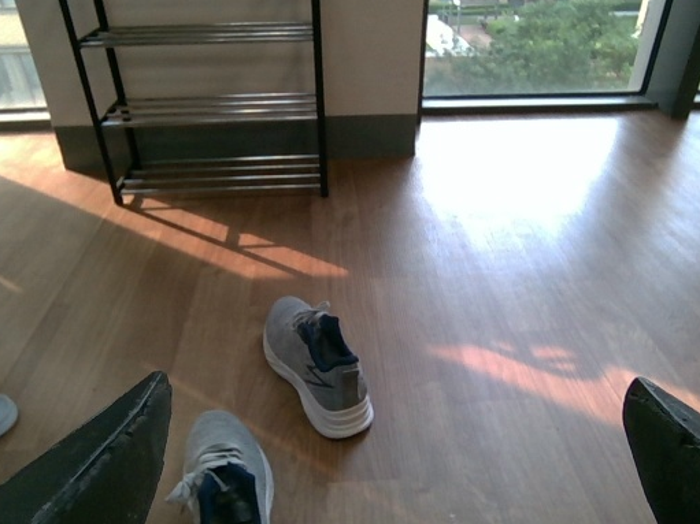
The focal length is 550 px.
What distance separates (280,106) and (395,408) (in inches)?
32.70

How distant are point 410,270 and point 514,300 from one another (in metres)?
0.199

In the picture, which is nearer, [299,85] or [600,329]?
[600,329]

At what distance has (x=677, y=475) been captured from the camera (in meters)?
0.083

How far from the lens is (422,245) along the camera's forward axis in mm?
1117

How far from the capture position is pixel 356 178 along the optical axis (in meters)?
1.402

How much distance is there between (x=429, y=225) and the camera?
1193mm

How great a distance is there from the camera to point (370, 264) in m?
1.049

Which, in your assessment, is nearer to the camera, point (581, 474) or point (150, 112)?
point (581, 474)

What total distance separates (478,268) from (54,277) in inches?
31.64

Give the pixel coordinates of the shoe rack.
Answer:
(210, 108)

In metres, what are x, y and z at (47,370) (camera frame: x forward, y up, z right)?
(0.816, -0.163, -0.455)

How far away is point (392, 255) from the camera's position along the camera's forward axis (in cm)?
108.0

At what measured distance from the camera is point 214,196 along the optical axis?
4.285 ft

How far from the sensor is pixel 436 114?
176.1 centimetres

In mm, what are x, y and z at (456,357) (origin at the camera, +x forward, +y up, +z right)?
(836, -148, 164)

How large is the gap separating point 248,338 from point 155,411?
795 mm

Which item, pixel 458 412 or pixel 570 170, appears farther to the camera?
pixel 570 170
